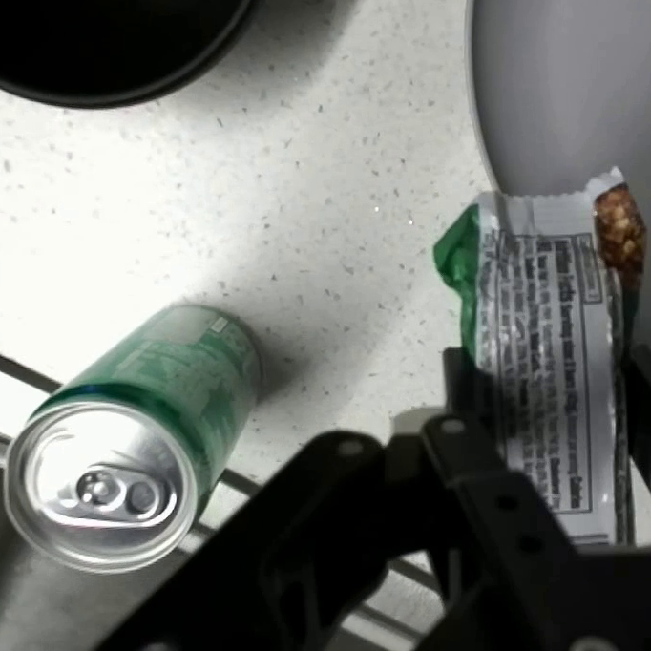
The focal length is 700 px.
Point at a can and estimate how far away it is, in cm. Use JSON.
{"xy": [120, 450], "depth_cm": 19.6}
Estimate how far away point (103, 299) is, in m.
0.288
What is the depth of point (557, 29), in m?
0.261
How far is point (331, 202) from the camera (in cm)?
28.0
